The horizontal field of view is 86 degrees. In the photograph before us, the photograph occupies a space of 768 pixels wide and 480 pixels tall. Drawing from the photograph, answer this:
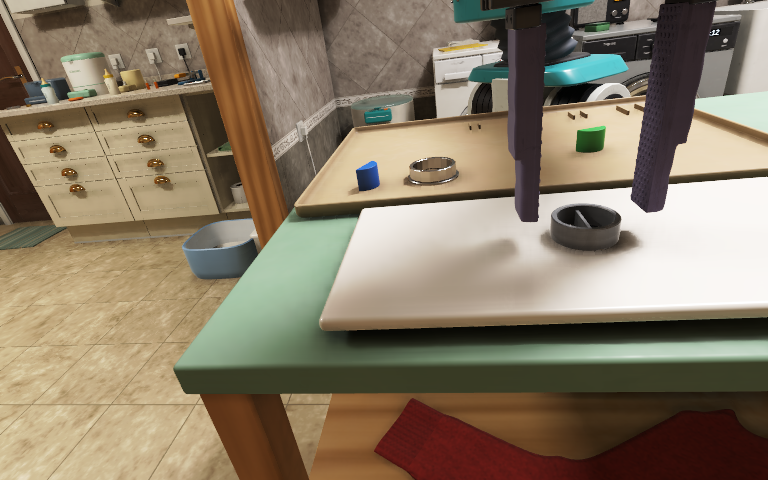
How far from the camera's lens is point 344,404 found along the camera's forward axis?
1.719 ft

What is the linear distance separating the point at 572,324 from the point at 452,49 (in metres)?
1.905

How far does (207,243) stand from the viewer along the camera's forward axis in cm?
222.9

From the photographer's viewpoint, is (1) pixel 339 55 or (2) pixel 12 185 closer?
(1) pixel 339 55

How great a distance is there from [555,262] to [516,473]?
26.6 centimetres

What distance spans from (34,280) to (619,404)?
2872mm

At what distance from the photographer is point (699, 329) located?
8.77 inches

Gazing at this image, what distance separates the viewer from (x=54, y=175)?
242.1 centimetres

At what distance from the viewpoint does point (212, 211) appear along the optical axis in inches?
94.81

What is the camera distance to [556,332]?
0.235m

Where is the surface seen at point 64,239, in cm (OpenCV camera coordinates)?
(-218.0, -0.3, 280.4)

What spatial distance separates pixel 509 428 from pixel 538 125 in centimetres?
35.8

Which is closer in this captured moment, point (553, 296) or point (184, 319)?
point (553, 296)

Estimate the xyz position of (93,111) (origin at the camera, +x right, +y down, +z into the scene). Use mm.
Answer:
(-1555, -688, 2200)

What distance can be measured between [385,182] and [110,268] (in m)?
2.387

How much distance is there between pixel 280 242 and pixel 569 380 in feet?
0.886

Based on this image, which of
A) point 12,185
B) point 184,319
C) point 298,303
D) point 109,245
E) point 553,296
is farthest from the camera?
point 12,185

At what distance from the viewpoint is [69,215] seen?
2544 millimetres

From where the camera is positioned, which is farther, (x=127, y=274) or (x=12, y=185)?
(x=12, y=185)

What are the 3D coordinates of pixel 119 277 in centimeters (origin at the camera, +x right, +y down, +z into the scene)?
(-140.9, 20.0, 218.8)

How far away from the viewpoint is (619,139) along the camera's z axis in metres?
0.515

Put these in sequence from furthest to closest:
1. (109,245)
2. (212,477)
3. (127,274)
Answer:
1. (109,245)
2. (127,274)
3. (212,477)

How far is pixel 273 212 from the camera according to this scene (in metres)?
1.583
